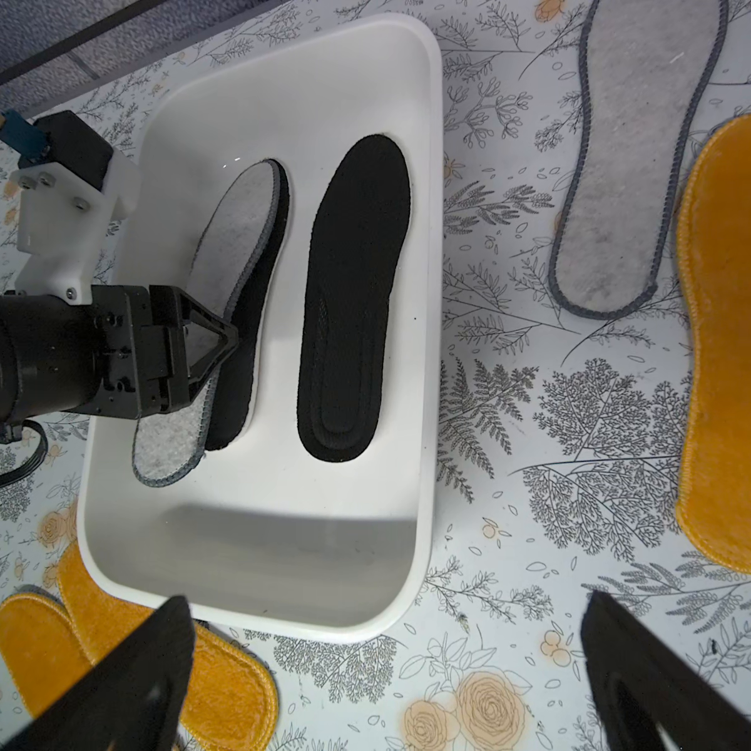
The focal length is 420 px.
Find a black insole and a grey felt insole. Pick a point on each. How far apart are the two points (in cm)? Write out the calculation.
Black insole: pixel (359, 230), depth ≈ 31.8 cm
Grey felt insole: pixel (651, 45), depth ≈ 27.6 cm
Difference across the image ≈ 21.8 cm
Depth difference = 31.8 − 27.6 = 4.2 cm
Total distance = √(difference across the image² + depth difference²) = √(21.8² + 4.2²) = 22.2 cm
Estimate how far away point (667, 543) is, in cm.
22.8
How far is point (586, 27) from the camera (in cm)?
29.4
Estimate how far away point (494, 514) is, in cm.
26.0
